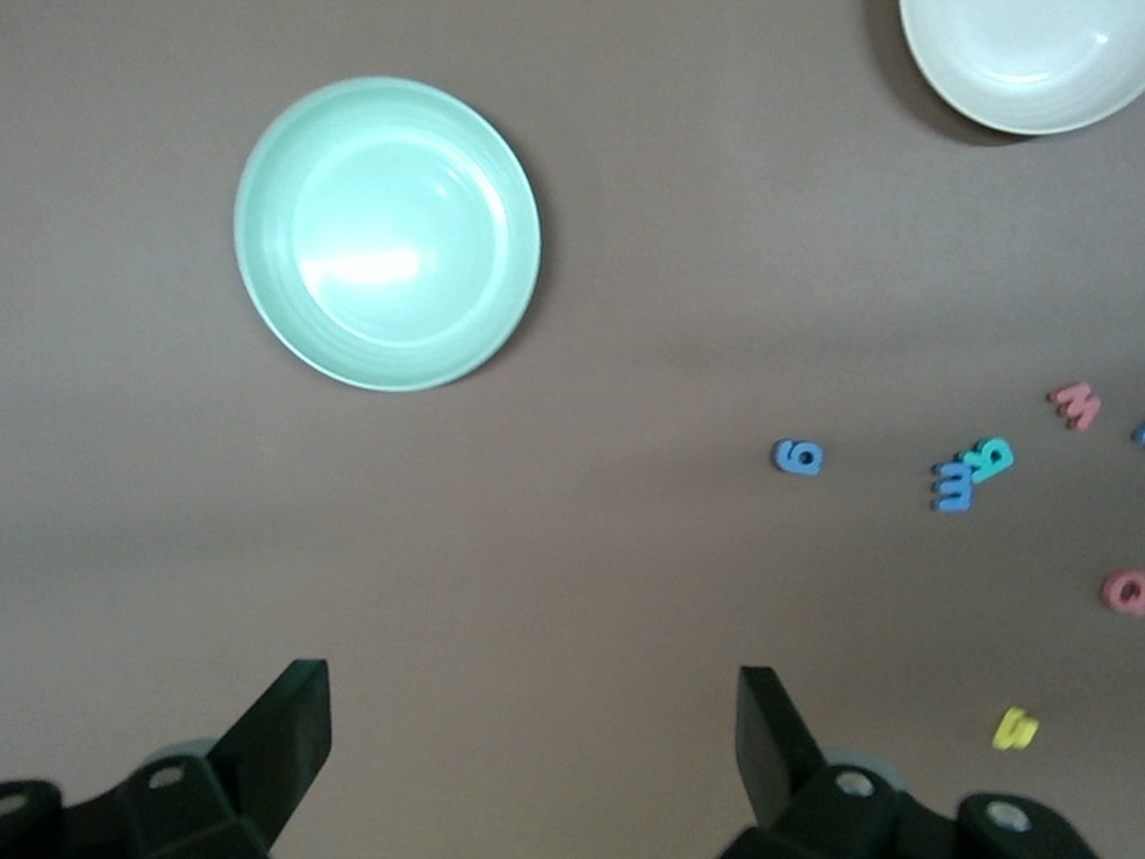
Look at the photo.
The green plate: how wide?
7.9 inches
